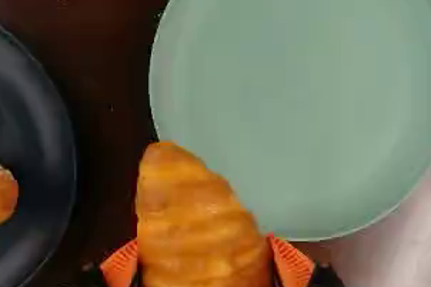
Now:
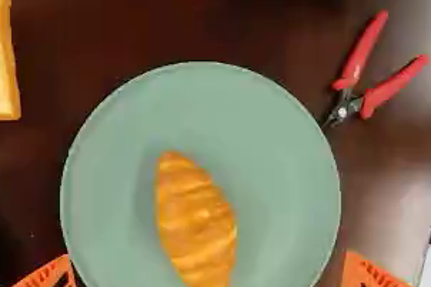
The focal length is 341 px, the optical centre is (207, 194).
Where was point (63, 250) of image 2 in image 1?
[145, 128]
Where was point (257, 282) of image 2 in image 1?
[352, 182]
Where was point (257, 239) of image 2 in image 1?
[357, 135]
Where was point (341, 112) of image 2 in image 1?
out of view
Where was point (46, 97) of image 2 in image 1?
out of view
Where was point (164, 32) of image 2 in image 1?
out of view
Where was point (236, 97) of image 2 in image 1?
out of view
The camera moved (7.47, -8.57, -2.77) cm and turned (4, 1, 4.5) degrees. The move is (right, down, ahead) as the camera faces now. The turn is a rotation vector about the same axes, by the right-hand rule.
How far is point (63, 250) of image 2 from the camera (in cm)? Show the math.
Same point in image 1: (145, 128)
Lens distortion: small
Without the rotation = (145, 128) rotated by (-4, -1, -4.5) degrees = (135, 157)
Shift in y = 157 - 250 = -93 px
Pixels from centre = 157 - 194 = -37 px
Depth = (focal length · move down - pixels from centre · move ahead) / shift = (341 · (-8.57) - (-37) · (-2.77)) / (-93) = (-2922.37 - 102.49) / (-93) = -3024.86 / (-93) = 32.5 cm
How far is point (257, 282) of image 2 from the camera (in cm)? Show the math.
Same point in image 1: (352, 182)
Lens distortion: small
Without the rotation = (352, 182) rotated by (-4, -1, -4.5) degrees = (344, 195)
Shift in x = 344 - 257 = 87 px
Pixels from centre = 344 - 207 = 137 px
Depth = (focal length · move right - pixels from centre · move ahead) / shift = (341 · 7.47 - 137 · (-2.77)) / 87 = (2547.27 - (-379.49)) / 87 = 2926.76 / 87 = 33.6 cm
